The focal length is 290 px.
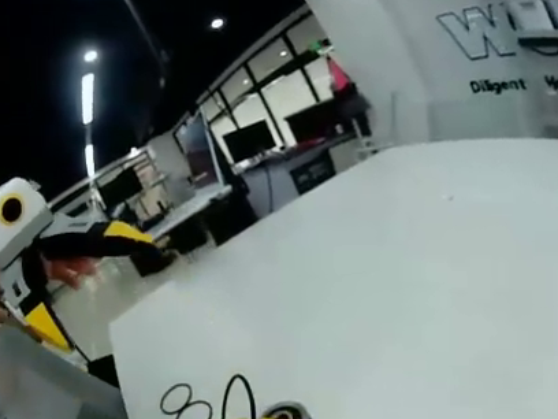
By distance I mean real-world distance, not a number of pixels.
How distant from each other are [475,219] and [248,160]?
263.2 centimetres

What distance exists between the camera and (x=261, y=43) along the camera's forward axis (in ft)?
11.79

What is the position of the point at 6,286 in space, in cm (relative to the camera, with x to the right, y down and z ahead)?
(-23.7, 5.0, 16.1)

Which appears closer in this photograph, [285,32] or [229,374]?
[229,374]

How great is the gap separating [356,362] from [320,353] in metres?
0.04

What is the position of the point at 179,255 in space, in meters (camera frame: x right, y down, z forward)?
(-1.358, 0.600, 3.764)

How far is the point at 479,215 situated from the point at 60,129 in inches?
173.88

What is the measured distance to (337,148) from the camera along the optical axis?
243.7cm

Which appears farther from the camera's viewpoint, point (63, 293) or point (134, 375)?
point (63, 293)

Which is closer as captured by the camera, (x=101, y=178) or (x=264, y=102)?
(x=264, y=102)

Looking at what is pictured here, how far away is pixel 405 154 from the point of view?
936 millimetres

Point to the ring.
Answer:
(230, 400)

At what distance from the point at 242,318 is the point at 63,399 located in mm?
260

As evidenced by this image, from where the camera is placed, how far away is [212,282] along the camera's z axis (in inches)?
20.22

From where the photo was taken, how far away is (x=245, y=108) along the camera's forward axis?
4.56m

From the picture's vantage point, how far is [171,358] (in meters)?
0.33

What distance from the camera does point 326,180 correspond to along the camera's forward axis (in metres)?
2.43

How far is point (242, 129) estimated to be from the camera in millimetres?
2839
